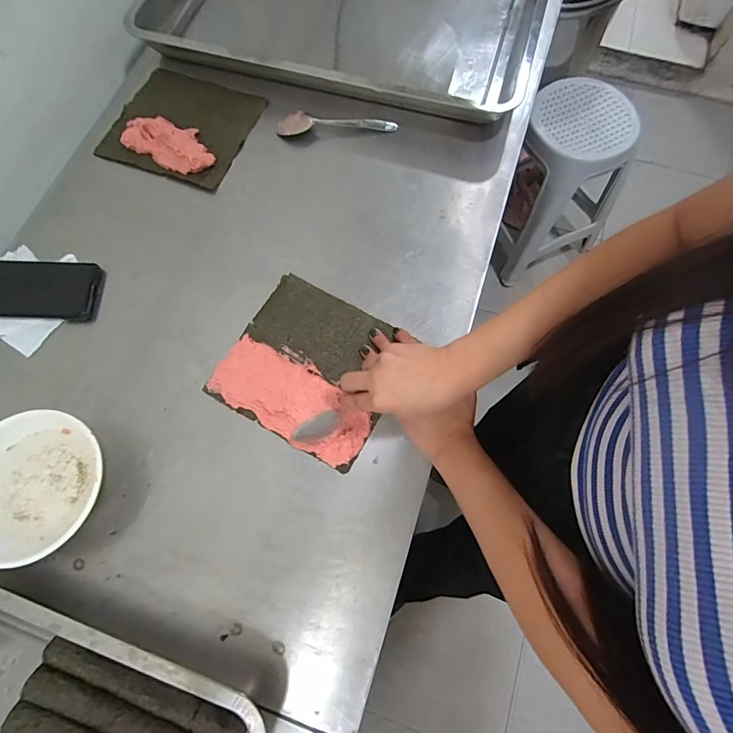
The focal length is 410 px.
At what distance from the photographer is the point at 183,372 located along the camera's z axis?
486 millimetres

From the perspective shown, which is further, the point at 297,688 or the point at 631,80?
the point at 631,80

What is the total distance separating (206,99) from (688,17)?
192.8 centimetres

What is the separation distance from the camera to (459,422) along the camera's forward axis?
43.0 centimetres

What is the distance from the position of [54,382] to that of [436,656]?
1.099 m

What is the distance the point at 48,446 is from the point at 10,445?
0.103 feet

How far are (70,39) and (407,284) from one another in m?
0.605

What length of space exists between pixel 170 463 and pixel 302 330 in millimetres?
209

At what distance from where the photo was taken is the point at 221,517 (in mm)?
431

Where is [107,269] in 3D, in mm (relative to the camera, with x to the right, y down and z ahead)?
(-333, -124, 526)

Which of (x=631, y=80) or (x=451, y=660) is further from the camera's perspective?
(x=631, y=80)

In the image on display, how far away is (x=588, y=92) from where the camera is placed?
1037 mm

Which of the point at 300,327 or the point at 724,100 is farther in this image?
the point at 724,100

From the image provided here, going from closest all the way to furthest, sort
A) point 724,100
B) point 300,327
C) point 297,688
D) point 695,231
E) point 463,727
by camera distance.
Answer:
point 695,231, point 297,688, point 300,327, point 463,727, point 724,100

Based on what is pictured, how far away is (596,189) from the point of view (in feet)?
4.107

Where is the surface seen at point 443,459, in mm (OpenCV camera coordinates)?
(78, 94, 413)

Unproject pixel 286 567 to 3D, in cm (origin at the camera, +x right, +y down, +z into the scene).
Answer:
(-8.1, 20.3, 41.4)

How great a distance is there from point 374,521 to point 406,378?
0.540 ft

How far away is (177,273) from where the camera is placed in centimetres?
52.7

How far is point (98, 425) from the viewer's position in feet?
1.509

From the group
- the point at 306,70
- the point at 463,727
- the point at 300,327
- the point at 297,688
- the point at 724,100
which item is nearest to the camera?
the point at 297,688

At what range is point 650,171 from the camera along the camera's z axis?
1526 mm

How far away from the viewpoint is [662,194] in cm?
157.2
